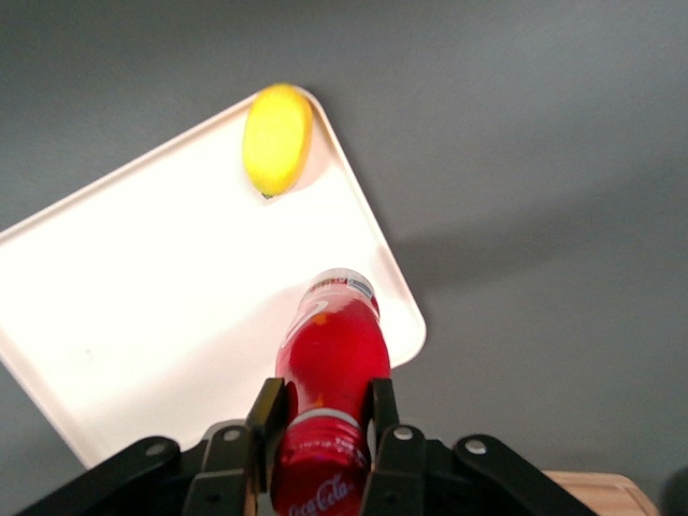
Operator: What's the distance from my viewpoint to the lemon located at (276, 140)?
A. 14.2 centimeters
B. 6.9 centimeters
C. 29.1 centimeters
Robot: C
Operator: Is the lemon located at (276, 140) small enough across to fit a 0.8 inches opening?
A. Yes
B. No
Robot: B
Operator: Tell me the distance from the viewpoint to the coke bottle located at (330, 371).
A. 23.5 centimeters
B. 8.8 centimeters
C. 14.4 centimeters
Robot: C
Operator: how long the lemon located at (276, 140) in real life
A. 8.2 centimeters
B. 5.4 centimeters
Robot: A
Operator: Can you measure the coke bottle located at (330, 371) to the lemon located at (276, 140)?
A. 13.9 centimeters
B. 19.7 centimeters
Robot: B
